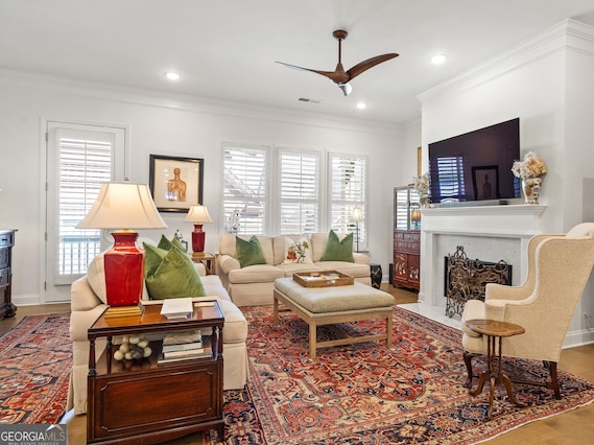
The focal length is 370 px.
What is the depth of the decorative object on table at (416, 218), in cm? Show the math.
Edges: (415, 208), (415, 229)
Real size ≈ 34.8 cm
Apparent size = 229 − 208 = 21 px
Depth = focal length × real size / apparent size = 370 × 34.8 / 21 = 613.1 cm
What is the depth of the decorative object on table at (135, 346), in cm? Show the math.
Edges: (114, 352), (151, 352)
Real size ≈ 20.2 cm
Apparent size = 151 − 114 = 37 px
Depth = focal length × real size / apparent size = 370 × 20.2 / 37 = 202.0 cm
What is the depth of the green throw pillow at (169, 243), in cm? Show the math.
Edges: (157, 245), (186, 250)
Real size ≈ 27.5 cm
Apparent size = √((186 − 157)² + (250 − 245)²) = 29 px
Depth = focal length × real size / apparent size = 370 × 27.5 / 29 = 350.9 cm
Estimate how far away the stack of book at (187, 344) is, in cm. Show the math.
Edges: (158, 358), (211, 350)
Real size ≈ 29.7 cm
Apparent size = √((211 − 158)² + (358 − 350)²) = 54 px
Depth = focal length × real size / apparent size = 370 × 29.7 / 54 = 203.5 cm
